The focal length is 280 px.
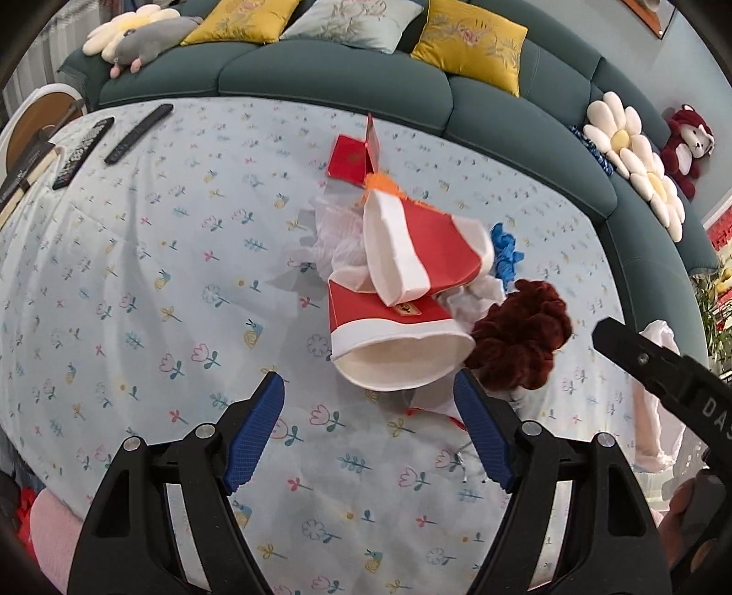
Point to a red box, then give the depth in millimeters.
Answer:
[352, 156], 307 millimeters

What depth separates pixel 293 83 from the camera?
0.597 m

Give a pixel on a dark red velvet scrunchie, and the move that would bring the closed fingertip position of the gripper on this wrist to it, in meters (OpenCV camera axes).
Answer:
[522,343], offset (0.097, -0.006, 0.024)

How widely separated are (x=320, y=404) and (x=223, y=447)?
0.393 ft

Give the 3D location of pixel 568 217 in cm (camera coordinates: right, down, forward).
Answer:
(34.3, -13.6, 37.5)

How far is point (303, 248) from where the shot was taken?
0.784 ft

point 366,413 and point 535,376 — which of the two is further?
point 366,413

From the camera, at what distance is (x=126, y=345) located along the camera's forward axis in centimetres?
16.4

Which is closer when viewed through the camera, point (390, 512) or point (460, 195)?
point (390, 512)

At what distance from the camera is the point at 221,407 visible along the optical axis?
6.55 inches

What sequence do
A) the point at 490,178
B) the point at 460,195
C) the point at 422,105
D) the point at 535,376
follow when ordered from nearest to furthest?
the point at 535,376
the point at 460,195
the point at 490,178
the point at 422,105

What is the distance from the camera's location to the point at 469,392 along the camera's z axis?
100 millimetres

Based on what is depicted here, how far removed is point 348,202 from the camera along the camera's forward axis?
274 millimetres

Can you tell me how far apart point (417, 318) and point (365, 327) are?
0.035 meters

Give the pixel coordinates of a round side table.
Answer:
[32, 128]

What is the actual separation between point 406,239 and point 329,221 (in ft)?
0.333

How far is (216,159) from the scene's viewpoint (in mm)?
270

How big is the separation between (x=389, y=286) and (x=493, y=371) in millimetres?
82

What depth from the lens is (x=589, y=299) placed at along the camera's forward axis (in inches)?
11.65

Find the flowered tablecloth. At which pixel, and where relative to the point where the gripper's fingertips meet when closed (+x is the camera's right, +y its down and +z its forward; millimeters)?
(137, 284), offset (-202, -46, 57)

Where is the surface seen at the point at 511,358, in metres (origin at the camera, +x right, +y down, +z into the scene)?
(0.086, 0.036, 0.150)
